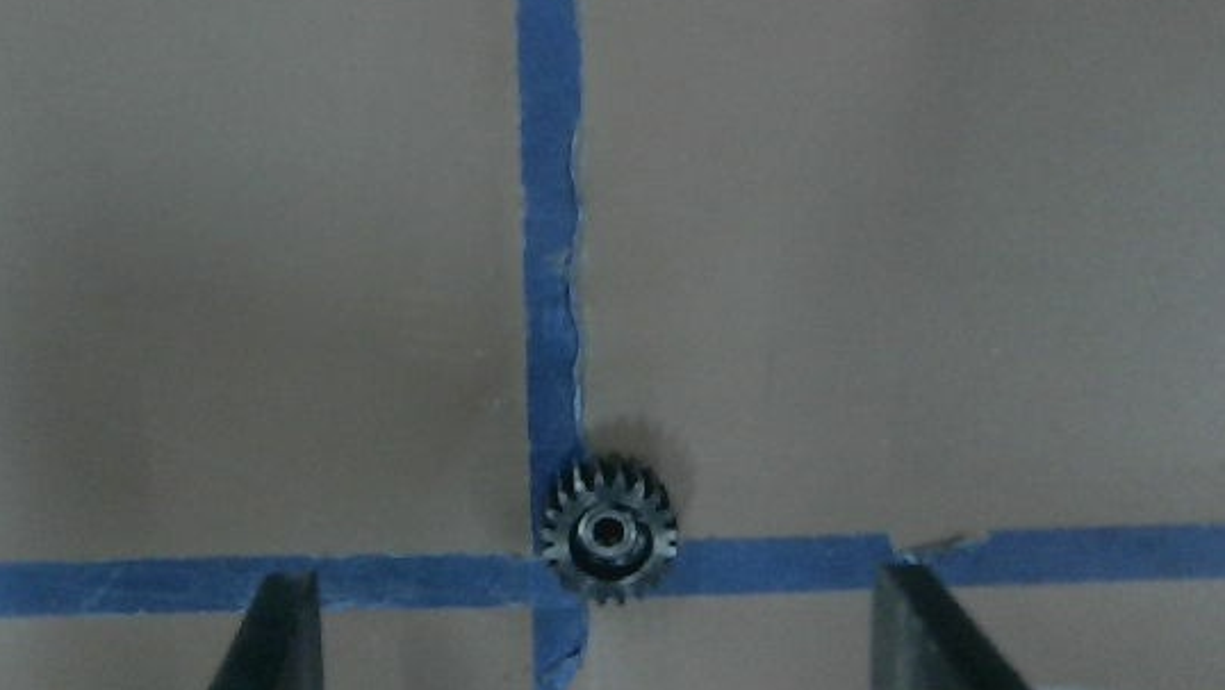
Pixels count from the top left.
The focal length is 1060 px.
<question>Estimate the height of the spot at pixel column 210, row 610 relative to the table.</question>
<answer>0.0 cm.</answer>
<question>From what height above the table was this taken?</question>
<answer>16.7 cm.</answer>
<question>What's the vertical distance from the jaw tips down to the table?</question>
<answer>1.8 cm.</answer>
